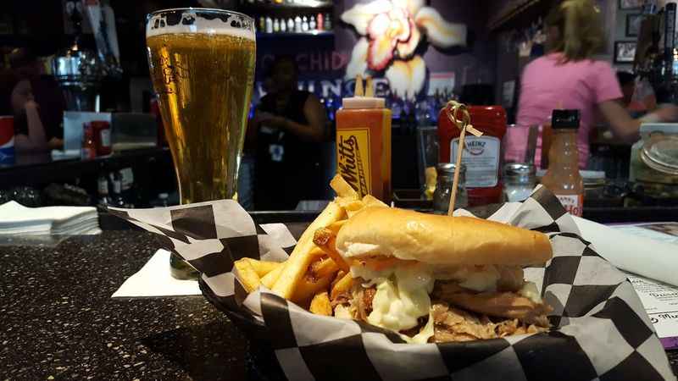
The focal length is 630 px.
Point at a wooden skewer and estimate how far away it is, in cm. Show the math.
Location: (462, 144)
Opposite edges: (451, 215), (461, 103)
Apparent size = √((461 − 451)² + (215 − 103)²) = 112 px
Actual size ≈ 9.0 cm
Depth = focal length × actual size / apparent size = 630 × 9.0 / 112 = 50.6 cm
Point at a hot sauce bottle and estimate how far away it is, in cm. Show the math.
Location: (364, 144)
Opposite edges: (359, 80), (370, 194)
Apparent size = √((370 − 359)² + (194 − 80)²) = 115 px
Actual size ≈ 12.1 cm
Depth = focal length × actual size / apparent size = 630 × 12.1 / 115 = 66.3 cm
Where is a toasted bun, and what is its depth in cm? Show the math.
Location: (440, 240)
Opposite edges: (340, 231), (550, 248)
Apparent size = √((550 − 340)² + (248 − 231)²) = 211 px
Actual size ≈ 13.6 cm
Depth = focal length × actual size / apparent size = 630 × 13.6 / 211 = 40.6 cm
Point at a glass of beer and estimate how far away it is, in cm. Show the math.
Location: (202, 99)
Opposite edges: (194, 277), (202, 10)
Apparent size = √((202 − 194)² + (277 − 10)²) = 267 px
Actual size ≈ 25.1 cm
Depth = focal length × actual size / apparent size = 630 × 25.1 / 267 = 59.2 cm
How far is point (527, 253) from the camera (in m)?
0.414
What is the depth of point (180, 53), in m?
0.572
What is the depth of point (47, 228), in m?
0.739
